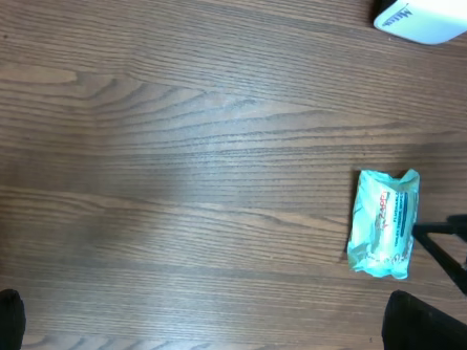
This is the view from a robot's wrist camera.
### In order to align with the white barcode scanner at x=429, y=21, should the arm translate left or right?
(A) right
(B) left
A

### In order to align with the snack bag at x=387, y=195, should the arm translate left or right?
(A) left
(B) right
B

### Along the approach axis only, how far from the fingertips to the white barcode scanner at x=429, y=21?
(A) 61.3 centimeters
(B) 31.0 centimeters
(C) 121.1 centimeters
B

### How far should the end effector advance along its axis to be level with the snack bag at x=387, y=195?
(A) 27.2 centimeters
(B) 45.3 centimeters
A

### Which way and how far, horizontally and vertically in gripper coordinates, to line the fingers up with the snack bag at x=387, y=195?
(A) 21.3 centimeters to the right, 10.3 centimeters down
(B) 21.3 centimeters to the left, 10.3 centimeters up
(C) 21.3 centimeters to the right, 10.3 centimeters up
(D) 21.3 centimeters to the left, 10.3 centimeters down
A

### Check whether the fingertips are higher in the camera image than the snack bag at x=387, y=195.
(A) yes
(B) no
B

